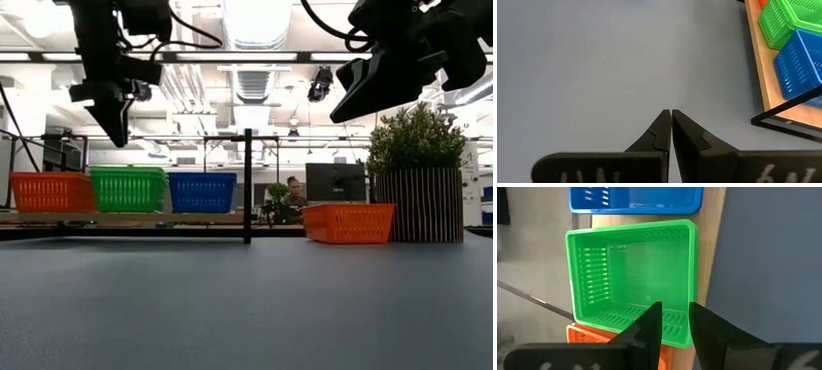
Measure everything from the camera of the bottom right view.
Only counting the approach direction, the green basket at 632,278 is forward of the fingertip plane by 18 cm.
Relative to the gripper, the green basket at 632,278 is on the left.
